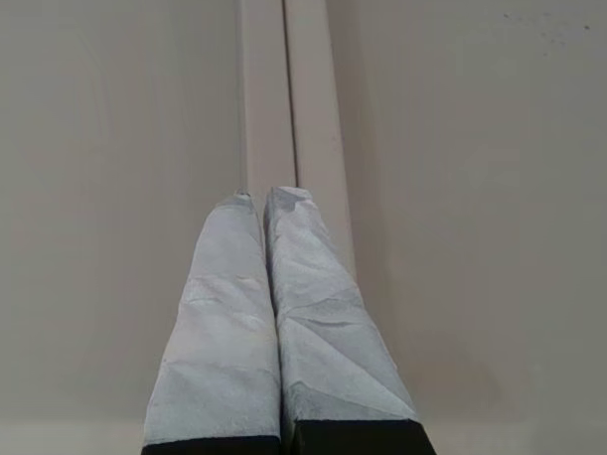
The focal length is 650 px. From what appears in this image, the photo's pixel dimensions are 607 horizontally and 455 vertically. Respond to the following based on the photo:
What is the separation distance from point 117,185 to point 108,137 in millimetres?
16

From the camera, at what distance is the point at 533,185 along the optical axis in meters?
0.19

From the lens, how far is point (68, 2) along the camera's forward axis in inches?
7.77

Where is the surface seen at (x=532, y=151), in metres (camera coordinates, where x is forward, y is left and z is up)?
(0.197, -0.064, 0.021)

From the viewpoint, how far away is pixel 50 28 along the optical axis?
0.19 metres

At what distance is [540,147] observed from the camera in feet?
0.65

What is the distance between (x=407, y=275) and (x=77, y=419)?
9.3 cm

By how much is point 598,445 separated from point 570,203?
0.07 m

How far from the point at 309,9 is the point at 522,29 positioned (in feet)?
0.22

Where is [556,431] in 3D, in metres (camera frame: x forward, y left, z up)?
(0.166, -0.061, -0.050)

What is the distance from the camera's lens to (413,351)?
170mm

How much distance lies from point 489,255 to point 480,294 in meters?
0.01

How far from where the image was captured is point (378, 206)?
0.18 metres

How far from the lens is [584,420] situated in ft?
0.55

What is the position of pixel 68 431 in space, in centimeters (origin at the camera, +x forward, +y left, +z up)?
(15.0, 5.8, -5.0)

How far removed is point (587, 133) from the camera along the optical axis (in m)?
0.20

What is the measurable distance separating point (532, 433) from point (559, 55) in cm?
11.4

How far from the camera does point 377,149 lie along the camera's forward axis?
0.628ft
